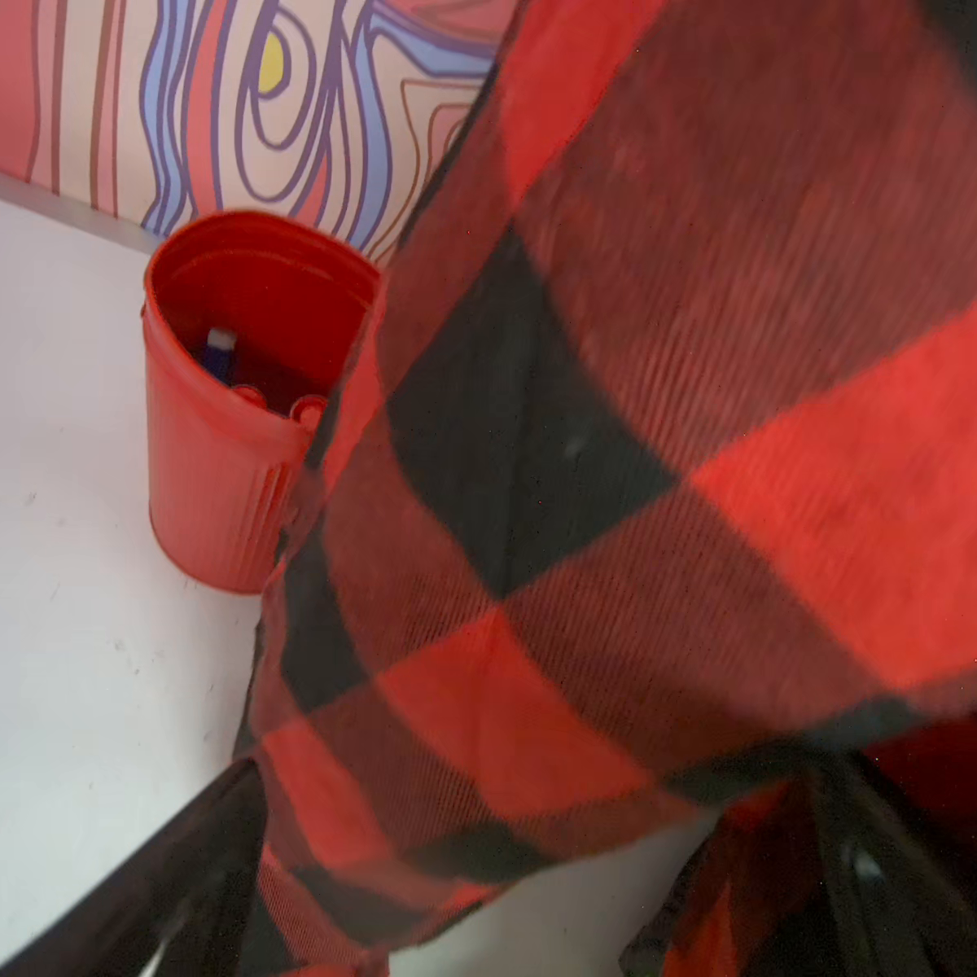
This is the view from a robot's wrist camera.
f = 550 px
gripper line-up move for the red container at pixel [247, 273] = Left: 12.6 cm, then up: 5.4 cm.
approach-axis distance from the fingertips to the red container = 20.5 cm.
